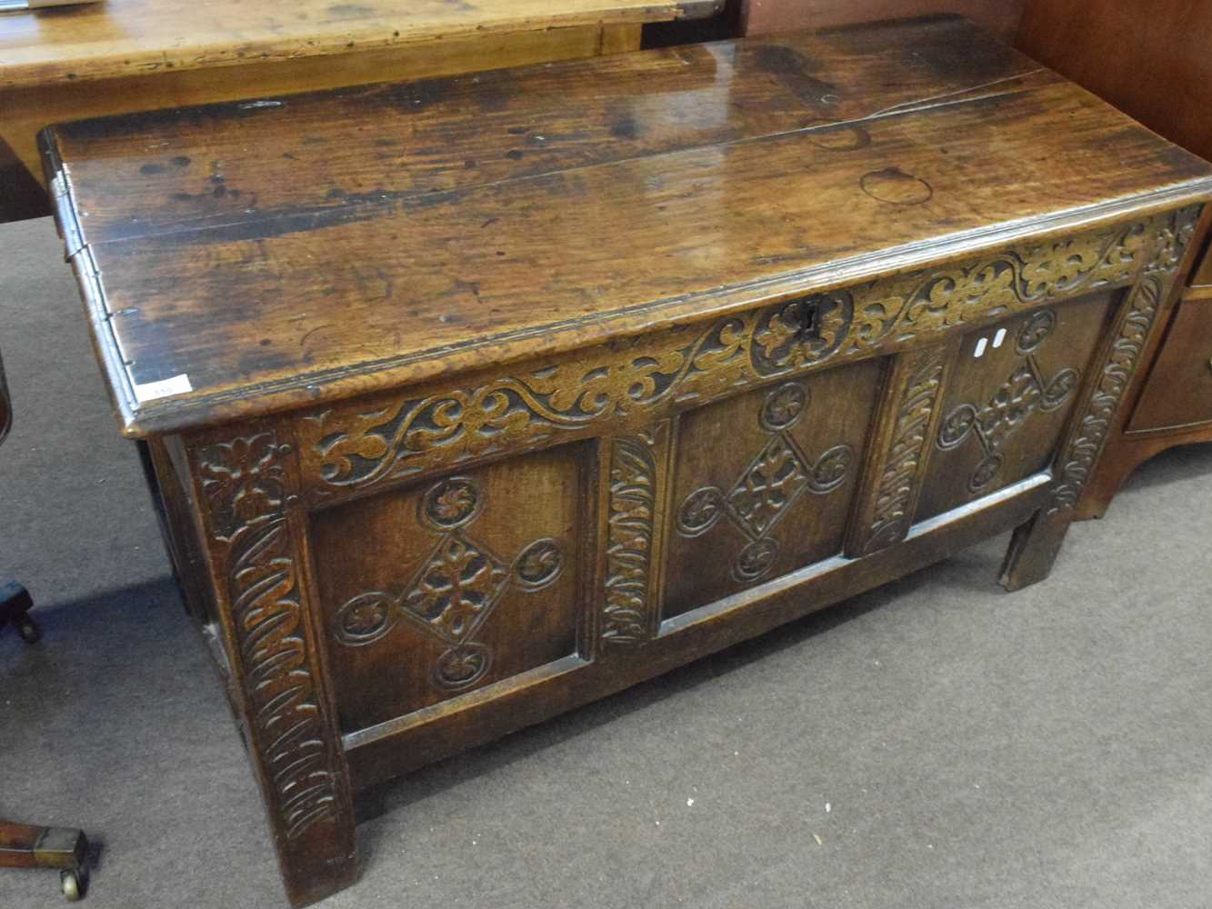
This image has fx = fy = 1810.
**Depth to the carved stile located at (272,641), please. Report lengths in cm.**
about 185.7 cm

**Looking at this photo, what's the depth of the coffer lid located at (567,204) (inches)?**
about 78.0 in

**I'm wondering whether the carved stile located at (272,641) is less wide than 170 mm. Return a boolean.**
true

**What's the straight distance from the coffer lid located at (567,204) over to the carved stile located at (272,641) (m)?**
about 0.566 m

